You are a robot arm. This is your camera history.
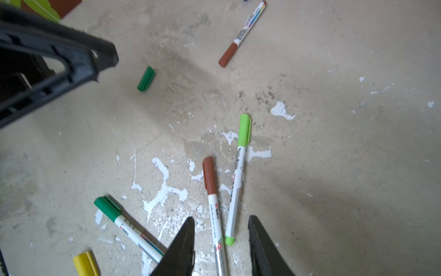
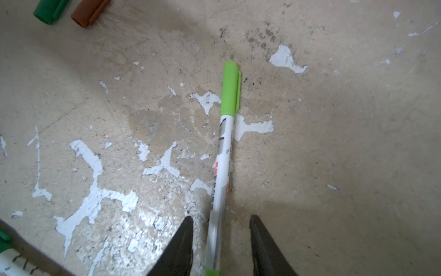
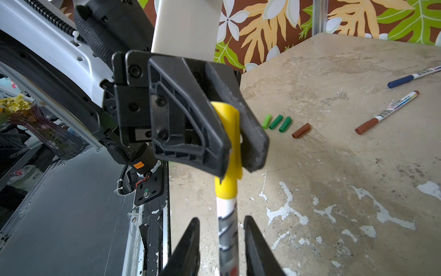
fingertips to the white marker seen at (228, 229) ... 0.008 m
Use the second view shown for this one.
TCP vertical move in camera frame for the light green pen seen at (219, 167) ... up
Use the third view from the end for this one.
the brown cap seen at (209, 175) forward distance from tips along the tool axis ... 0.085 m
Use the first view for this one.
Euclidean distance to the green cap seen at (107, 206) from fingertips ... 0.177 m
